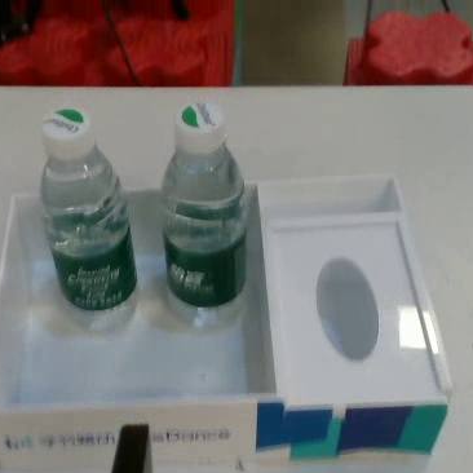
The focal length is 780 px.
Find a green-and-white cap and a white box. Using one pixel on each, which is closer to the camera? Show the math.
Green-and-white cap: at (69, 138), depth ≈ 48.4 cm
White box: at (264, 384), depth ≈ 56.2 cm
Depths: 48.4 < 56.2
Answer: green-and-white cap
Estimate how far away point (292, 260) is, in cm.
56.0
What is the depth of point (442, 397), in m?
0.49
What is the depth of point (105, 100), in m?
0.81
